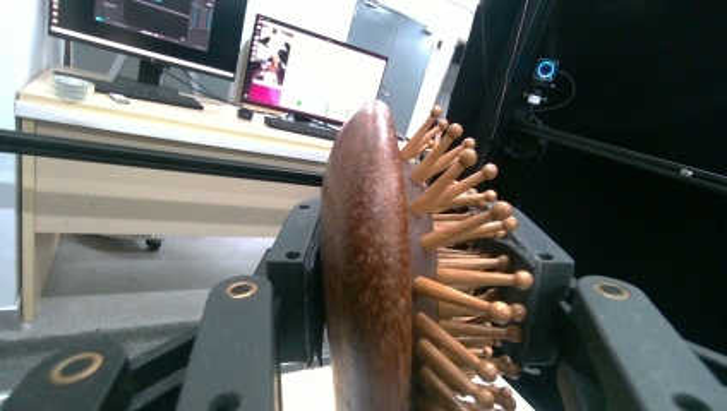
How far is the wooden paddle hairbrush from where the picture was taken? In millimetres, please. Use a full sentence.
The depth of the wooden paddle hairbrush is 70 millimetres.
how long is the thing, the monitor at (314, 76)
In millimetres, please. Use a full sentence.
Measured end to end, the monitor at (314, 76) is approximately 600 millimetres.
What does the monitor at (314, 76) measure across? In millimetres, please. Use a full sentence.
Measured across, the monitor at (314, 76) comes to 356 millimetres.
